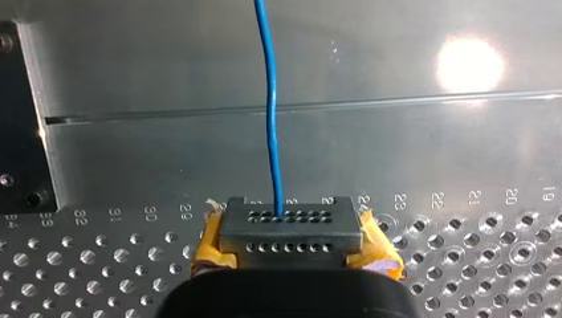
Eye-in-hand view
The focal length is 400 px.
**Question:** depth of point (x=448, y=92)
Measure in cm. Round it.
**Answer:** 20

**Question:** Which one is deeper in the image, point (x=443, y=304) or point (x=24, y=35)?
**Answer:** point (x=443, y=304)

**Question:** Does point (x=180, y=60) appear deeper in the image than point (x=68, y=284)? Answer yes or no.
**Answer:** No.

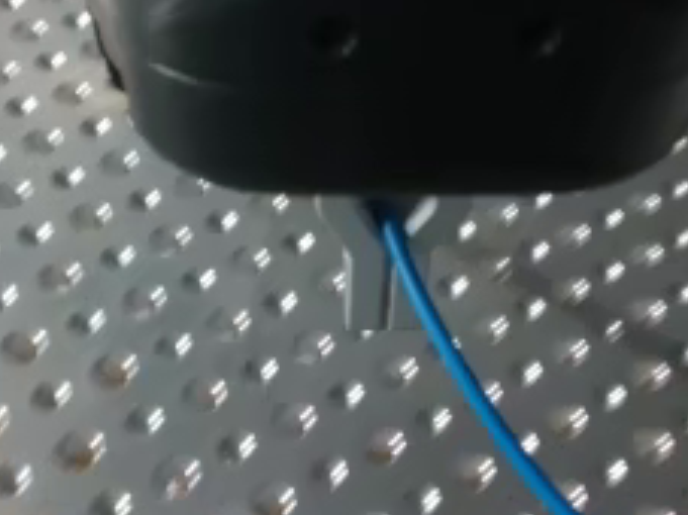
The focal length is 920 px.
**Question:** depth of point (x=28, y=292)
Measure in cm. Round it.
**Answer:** 21

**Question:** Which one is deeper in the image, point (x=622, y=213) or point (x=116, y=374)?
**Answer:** point (x=622, y=213)

